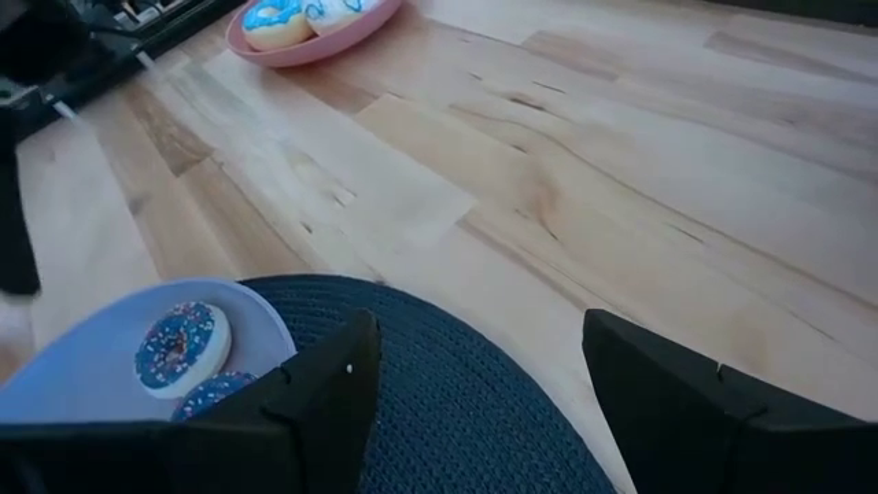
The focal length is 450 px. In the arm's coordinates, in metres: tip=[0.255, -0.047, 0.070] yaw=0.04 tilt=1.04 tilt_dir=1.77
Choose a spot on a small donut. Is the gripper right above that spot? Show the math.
Small donut: pixel (181, 356)
Spot straight below the gripper: (522, 423)
Error right in the image ≈ -0.157 m
Error up in the image ≈ 0.037 m
Image right, in the arm's axes = (cos(yaw), sin(yaw)) = (cos(0.04), sin(0.04)) = (0.999, 0.040)
Image up, in the arm's axes = (-sin(yaw), cos(yaw)) = (-0.040, 0.999)
Move = error right × image right + error up × image up = -0.157 × (0.999, 0.040) + 0.037 × (-0.040, 0.999) = (-0.158, 0.031) m
Target = tip + move = (0.255, -0.047) + (-0.158, 0.031) = (0.097, -0.016) m
Length of the move = √((-0.158)² + 0.031²) = 0.161 m
Lined up (within 0.02 m)? 0.161 ≥ 0.02, so no
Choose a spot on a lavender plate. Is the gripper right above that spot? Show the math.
Lavender plate: pixel (77, 384)
Spot straight below the gripper: (522, 423)
Error right in the image ≈ -0.235 m
Error up in the image ≈ 0.034 m
Image right, in the arm's axes = (cos(yaw), sin(yaw)) = (cos(0.04), sin(0.04)) = (0.999, 0.040)
Image up, in the arm's axes = (-sin(yaw), cos(yaw)) = (-0.040, 0.999)
Move = error right × image right + error up × image up = -0.235 × (0.999, 0.040) + 0.034 × (-0.040, 0.999) = (-0.236, 0.025) m
Target = tip + move = (0.255, -0.047) + (-0.236, 0.025) = (0.019, -0.022) m
Length of the move = √((-0.236)² + 0.025²) = 0.237 m
Lined up (within 0.02 m)? 0.237 ≥ 0.02, so no
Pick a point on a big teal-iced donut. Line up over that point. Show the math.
Big teal-iced donut: pixel (276, 26)
Spot straight below the gripper: (522, 423)
Error right in the image ≈ -0.186 m
Error up in the image ≈ 0.363 m
Image right, in the arm's axes = (cos(yaw), sin(yaw)) = (cos(0.04), sin(0.04)) = (0.999, 0.040)
Image up, in the arm's axes = (-sin(yaw), cos(yaw)) = (-0.040, 0.999)
Move = error right × image right + error up × image up = -0.186 × (0.999, 0.040) + 0.363 × (-0.040, 0.999) = (-0.200, 0.355) m
Target = tip + move = (0.255, -0.047) + (-0.200, 0.355) = (0.055, 0.308) m
Length of the move = √((-0.200)² + 0.355²) = 0.407 m
Lined up to begin with (within 0.02 m)? 0.407 ≥ 0.02, so no
